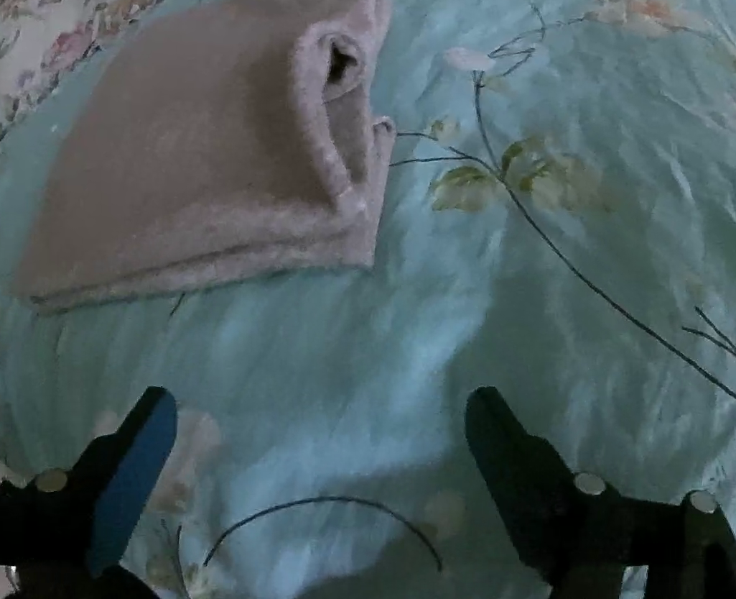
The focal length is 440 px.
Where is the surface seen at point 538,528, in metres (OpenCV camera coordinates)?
(0.033, 0.043, 0.070)

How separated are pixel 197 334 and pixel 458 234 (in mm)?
115

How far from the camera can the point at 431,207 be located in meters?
0.190

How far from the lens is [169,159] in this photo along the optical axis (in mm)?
196

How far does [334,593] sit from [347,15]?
0.276 metres

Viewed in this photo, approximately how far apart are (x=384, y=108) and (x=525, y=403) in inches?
7.07

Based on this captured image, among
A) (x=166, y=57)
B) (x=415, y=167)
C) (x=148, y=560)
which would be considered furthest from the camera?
(x=166, y=57)

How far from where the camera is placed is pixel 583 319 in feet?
0.445

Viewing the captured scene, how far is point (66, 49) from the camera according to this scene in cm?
44.7

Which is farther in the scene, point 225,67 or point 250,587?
point 225,67

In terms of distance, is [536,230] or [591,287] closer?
[591,287]

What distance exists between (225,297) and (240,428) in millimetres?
57

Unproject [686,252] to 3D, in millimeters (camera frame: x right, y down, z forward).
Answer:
(118, -15, 130)

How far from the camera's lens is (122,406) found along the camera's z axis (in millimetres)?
161

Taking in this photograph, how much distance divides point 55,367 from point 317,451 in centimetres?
14.5

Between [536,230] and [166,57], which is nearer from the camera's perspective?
[536,230]

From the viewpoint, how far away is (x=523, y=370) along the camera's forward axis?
0.136 metres

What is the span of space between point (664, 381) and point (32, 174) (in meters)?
0.484

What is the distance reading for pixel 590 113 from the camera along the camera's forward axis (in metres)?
0.190

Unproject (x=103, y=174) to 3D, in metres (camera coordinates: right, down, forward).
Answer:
(-0.144, -0.068, 0.203)

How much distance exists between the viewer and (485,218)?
178 mm

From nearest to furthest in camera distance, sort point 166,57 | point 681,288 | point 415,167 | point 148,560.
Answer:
point 681,288 < point 148,560 < point 415,167 < point 166,57

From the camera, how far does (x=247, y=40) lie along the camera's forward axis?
0.760ft
